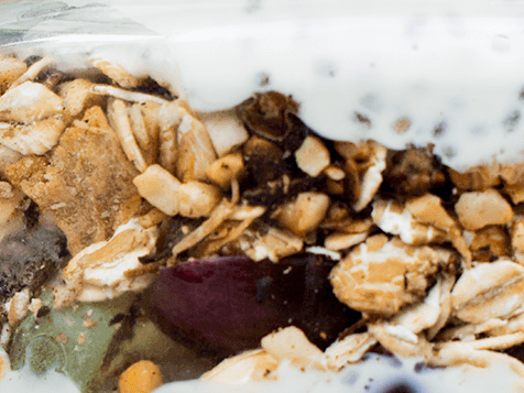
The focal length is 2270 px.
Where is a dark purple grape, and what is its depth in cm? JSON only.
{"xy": [248, 301], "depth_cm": 21.2}
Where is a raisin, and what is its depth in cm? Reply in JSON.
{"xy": [18, 265], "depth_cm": 22.3}
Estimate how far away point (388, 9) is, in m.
0.215
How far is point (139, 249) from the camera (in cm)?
21.4
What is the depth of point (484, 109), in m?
0.210
